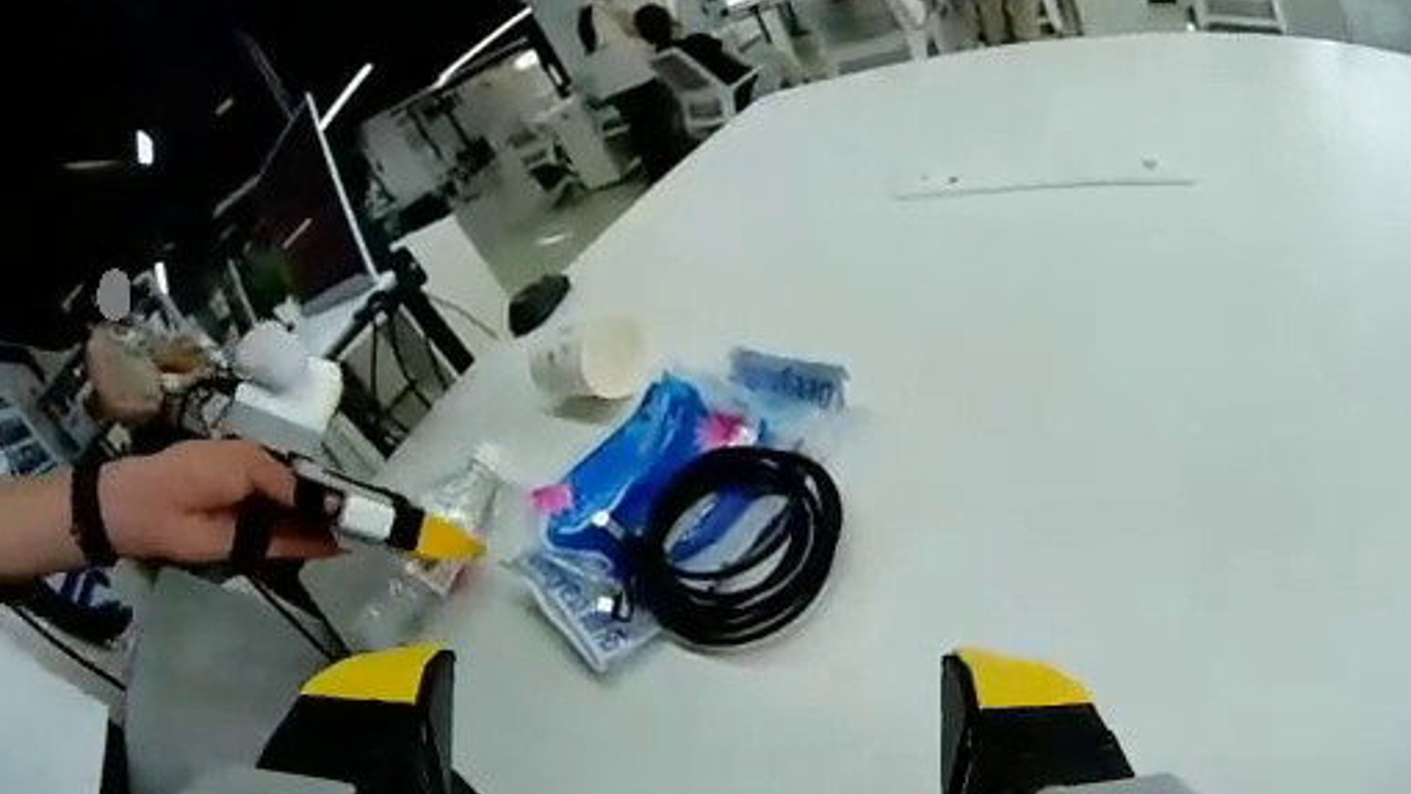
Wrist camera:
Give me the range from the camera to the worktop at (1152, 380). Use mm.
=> About 240 mm from the camera.
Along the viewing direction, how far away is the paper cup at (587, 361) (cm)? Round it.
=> The camera is 44 cm from the paper cup at (587, 361).
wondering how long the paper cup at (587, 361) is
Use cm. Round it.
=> Looks like 9 cm.
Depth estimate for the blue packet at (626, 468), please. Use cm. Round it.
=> I'd estimate 34 cm.
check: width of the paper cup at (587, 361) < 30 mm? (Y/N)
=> N
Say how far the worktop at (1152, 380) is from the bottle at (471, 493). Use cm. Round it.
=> roughly 43 cm
